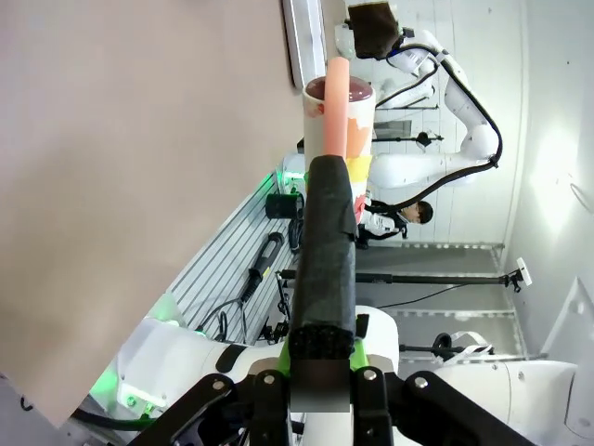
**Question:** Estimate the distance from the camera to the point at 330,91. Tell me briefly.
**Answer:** Approximately 6.1 inches.

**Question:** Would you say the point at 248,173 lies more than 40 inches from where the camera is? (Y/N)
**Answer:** N

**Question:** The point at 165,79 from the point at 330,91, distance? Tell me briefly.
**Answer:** Close to 10.4 inches.

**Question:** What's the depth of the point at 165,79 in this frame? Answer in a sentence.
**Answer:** It's roughly 13.2 inches from the lens.

